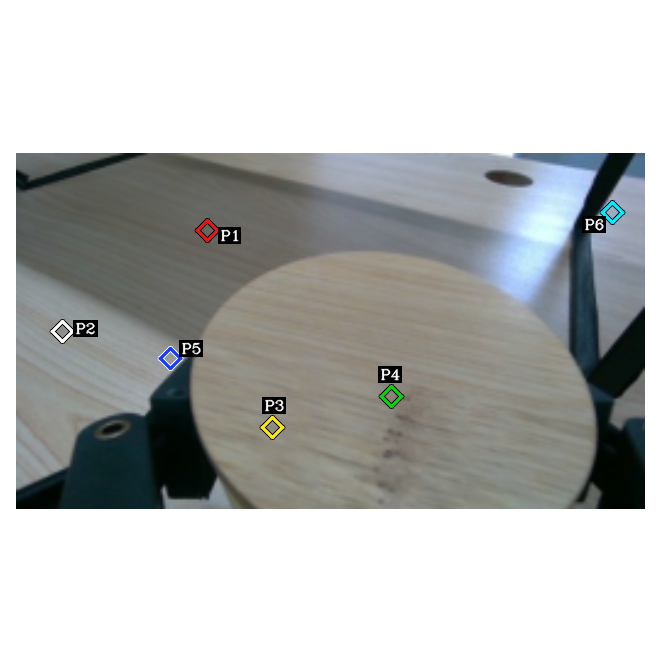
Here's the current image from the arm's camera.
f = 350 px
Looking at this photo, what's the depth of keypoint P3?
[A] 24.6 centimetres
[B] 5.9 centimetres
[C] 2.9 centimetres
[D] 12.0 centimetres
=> [B]
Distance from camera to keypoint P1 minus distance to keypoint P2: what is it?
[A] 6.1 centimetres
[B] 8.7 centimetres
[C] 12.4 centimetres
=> [B]
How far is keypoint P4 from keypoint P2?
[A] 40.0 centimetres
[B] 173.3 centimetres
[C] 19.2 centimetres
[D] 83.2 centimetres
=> [C]
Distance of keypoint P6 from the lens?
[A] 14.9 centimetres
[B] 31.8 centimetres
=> [B]
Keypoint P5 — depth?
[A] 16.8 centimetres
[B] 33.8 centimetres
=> [A]
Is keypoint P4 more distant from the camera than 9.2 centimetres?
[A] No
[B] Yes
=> [A]
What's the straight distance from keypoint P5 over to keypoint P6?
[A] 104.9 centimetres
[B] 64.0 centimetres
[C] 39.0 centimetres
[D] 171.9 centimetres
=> [C]
